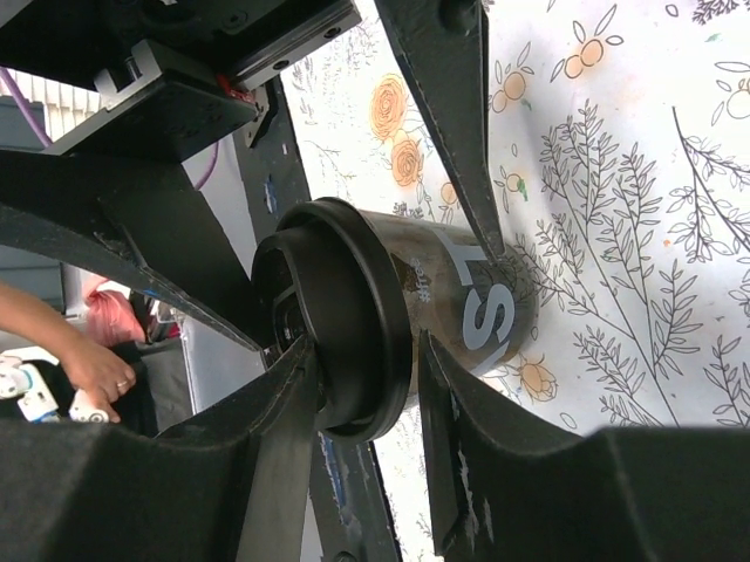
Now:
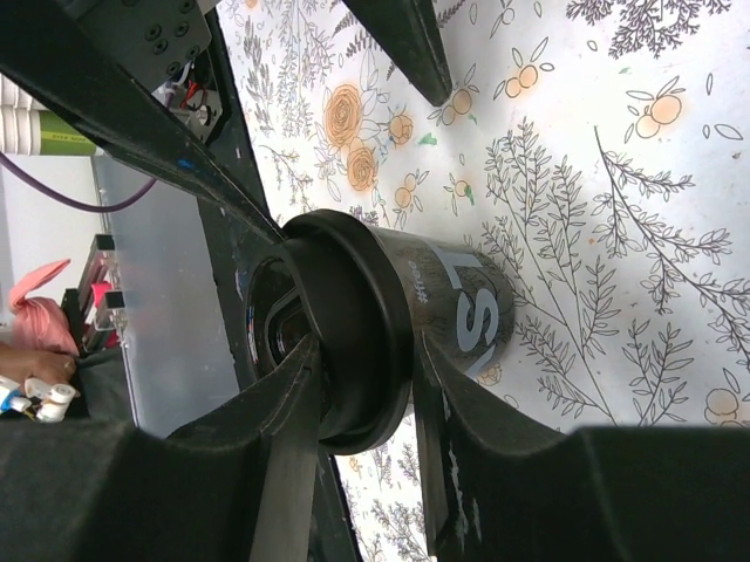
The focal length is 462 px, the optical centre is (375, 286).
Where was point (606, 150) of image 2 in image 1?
[687, 135]
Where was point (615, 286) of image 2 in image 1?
[696, 296]
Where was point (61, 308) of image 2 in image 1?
[129, 301]
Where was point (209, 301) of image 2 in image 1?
hidden
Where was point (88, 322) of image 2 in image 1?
[152, 314]
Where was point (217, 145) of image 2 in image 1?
[264, 142]
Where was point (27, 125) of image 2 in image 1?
hidden
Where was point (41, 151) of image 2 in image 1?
hidden
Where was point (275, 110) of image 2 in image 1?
[320, 104]
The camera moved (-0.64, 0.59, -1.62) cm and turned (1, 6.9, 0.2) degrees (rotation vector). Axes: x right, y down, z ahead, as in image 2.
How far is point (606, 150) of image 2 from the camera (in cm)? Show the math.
Same point in image 1: (687, 135)
Lens distortion: small
With the camera's turn undone = (687, 135) rotated by (-1, -6.9, -0.2) degrees = (610, 153)
Shift in x = 610 - 606 = 4 px, too small to triangulate
Estimated depth: about 18.1 cm
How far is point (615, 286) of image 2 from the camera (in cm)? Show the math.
Same point in image 1: (696, 296)
Lens distortion: small
With the camera's turn undone = (696, 296) rotated by (-1, -6.9, -0.2) degrees = (620, 302)
Shift in y = 302 - 286 = 16 px
Pixels from centre = 302 - 286 = 16 px
Depth = (focal length * move down - pixels from centre * move ahead) / shift = (462 * 0.59 - 16 * (-1.62)) / 16 = (272.58 - (-25.92)) / 16 = 298.5 / 16 = 18.7 cm
